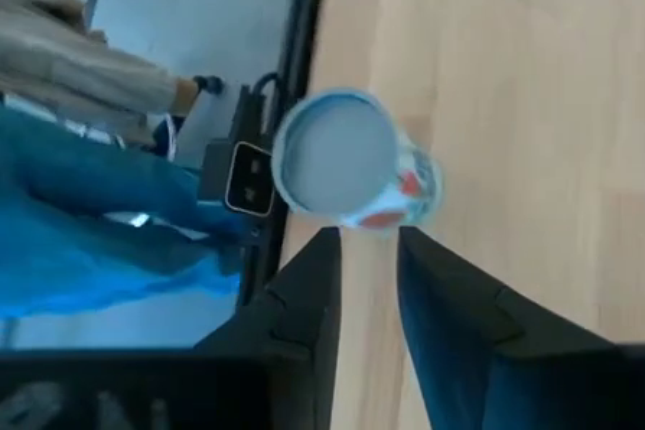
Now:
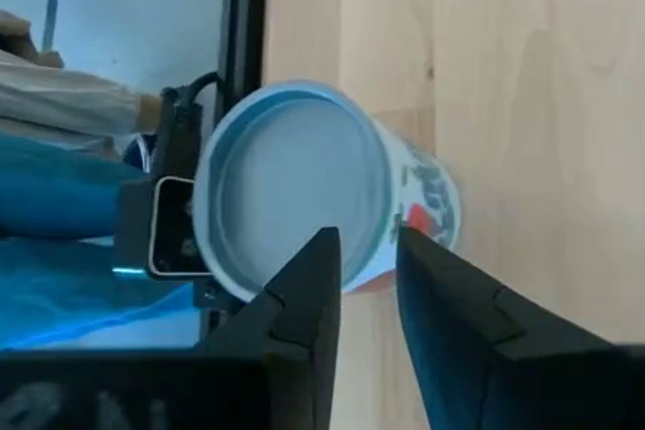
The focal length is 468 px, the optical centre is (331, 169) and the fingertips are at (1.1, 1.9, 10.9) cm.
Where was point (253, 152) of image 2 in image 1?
[310, 135]
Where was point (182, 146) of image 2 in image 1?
[251, 123]
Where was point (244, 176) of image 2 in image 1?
[303, 152]
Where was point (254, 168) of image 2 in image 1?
[310, 147]
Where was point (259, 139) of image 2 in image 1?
[315, 126]
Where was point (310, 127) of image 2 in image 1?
[353, 119]
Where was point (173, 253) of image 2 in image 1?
[240, 196]
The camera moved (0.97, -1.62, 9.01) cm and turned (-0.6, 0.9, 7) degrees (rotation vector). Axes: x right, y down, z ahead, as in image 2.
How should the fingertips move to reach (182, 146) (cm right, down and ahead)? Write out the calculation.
Same point in image 1: (251, 123)
Lens distortion: small
Corrected for the turn = (251, 123) rotated by (0.6, -0.9, -7) degrees = (238, 129)
Shift in x = 238 - 182 = 56 px
Pixels from centre = 238 - 331 = -93 px
Depth = (focal length * move right - pixels from centre * move ahead) / shift = (468 * 0.97 - (-93) * 9.01) / 56 = (453.96 - (-837.93)) / 56 = 1291.89 / 56 = 23.1 cm
Right of the camera = (x - centre x) * depth / focal length = (182 - 331) * 23.1 / 468 = -7.4 cm
Down from the camera = (y - centre y) * depth / focal length = (146 - 169) * 23.1 / 468 = -1.1 cm
Offset = (right, down, depth) - fingertips = (-7.4, -1.1, 23.1) - (1.1, 1.9, 10.9) = (-8.5, -3.0, 12.2) cm
Would the fingertips close on that exact spot? no
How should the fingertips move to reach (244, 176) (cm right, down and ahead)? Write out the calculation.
Same point in image 1: (303, 152)
Lens distortion: small
Corrected for the turn = (303, 152) rotated by (0.6, -0.9, -7) degrees = (293, 151)
Shift in x = 293 - 244 = 49 px
Pixels from centre = 293 - 331 = -38 px
Depth = (focal length * move right - pixels from centre * move ahead) / shift = (468 * 0.97 - (-38) * 9.01) / 49 = (453.96 - (-342.38)) / 49 = 796.34 / 49 = 16.3 cm
Right of the camera = (x - centre x) * depth / focal length = (244 - 331) * 16.3 / 468 = -3.0 cm
Down from the camera = (y - centre y) * depth / focal length = (176 - 169) * 16.3 / 468 = 0.2 cm
Offset = (right, down, depth) - fingertips = (-3.0, 0.2, 16.3) - (1.1, 1.9, 10.9) = (-4.1, -1.7, 5.4) cm
Would the fingertips close on that exact spot? no
